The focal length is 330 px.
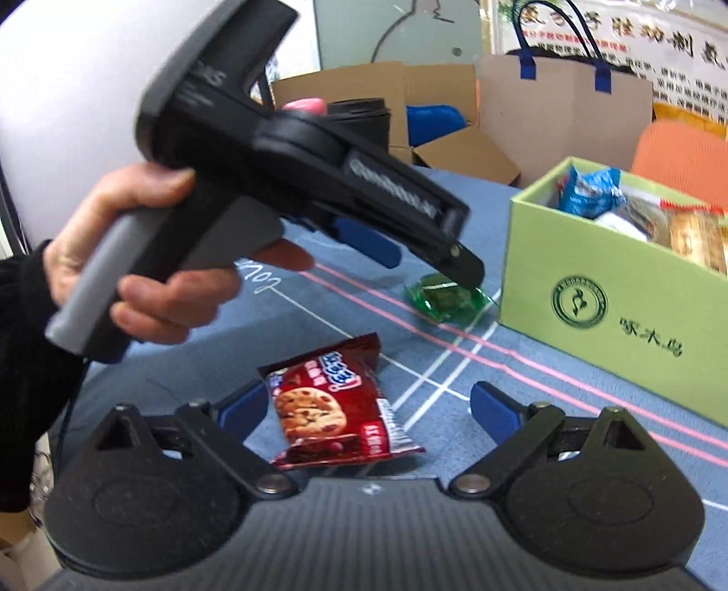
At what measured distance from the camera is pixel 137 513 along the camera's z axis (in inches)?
1.50

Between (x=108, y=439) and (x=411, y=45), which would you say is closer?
(x=108, y=439)

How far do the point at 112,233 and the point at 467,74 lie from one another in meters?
0.83

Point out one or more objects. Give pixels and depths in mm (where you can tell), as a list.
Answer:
- red chocolate-chip cookie packet (337, 405)
- green box (592, 282): 161 mm

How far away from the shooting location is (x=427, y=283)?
22.5 centimetres

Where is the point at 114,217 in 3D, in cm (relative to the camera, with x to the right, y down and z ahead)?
(-12.0, -4.0, 12.0)

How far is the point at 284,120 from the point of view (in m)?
0.10

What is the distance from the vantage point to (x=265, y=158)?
108mm

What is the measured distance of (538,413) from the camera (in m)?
0.08

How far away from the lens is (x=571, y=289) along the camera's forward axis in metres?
0.17

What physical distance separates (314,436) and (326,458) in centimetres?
1.1

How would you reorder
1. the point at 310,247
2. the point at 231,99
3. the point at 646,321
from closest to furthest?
the point at 231,99 < the point at 646,321 < the point at 310,247

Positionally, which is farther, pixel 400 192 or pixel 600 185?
pixel 600 185

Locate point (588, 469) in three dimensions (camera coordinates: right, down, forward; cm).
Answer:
(4.4, 3.4, 5.3)

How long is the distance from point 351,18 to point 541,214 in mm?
1464

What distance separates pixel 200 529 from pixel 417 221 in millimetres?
116

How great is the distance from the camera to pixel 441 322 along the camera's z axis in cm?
23.3

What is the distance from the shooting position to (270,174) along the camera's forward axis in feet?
0.40
